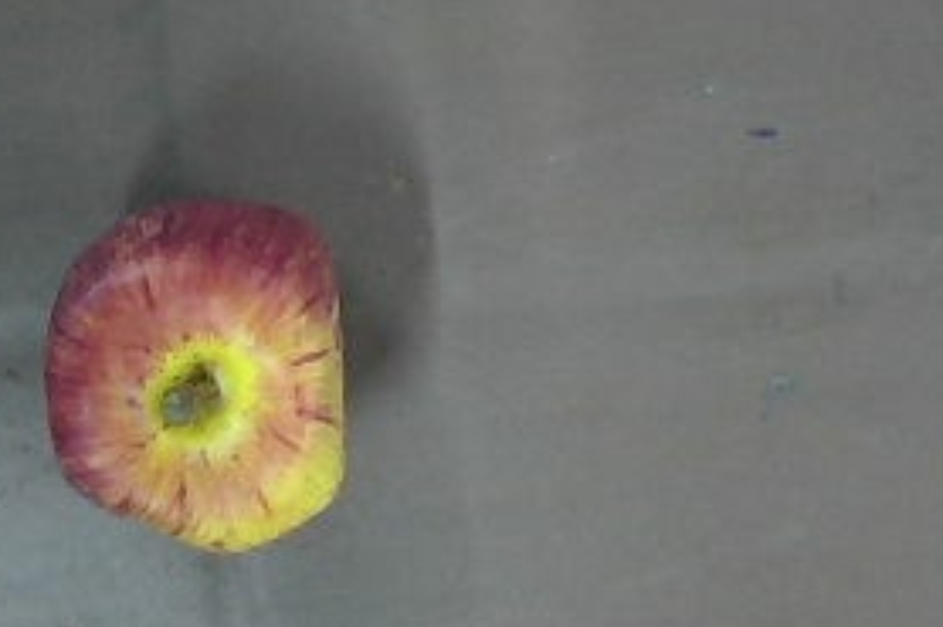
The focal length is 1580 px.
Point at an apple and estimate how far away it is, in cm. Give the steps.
Pixel: (191, 333)
Opposite edges: (188, 201), (198, 543)
Size in pixels = √((198 - 188)² + (543 - 201)²) = 342 px
Real size ≈ 6.6 cm
Depth = focal length · real size / size in pixels = 1580 · 6.6 / 342 = 30.5 cm
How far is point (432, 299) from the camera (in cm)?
35.9
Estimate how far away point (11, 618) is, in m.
0.36
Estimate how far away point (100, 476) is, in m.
0.30
